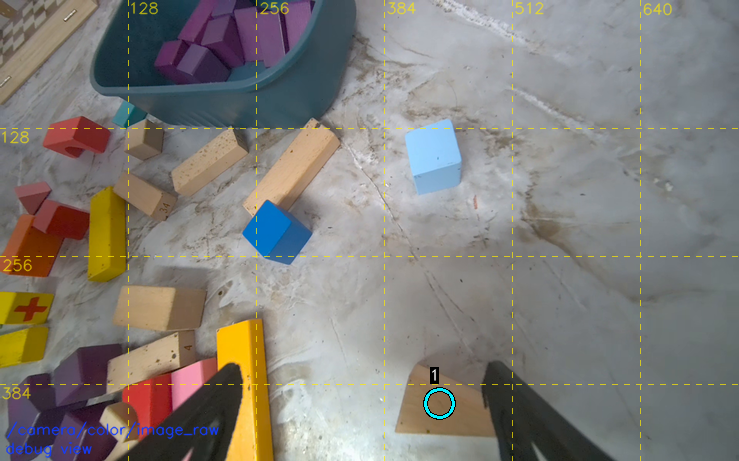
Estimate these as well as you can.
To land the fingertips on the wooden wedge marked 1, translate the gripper 3.5 cm right, 3.6 cm down and 1.3 cm forward.
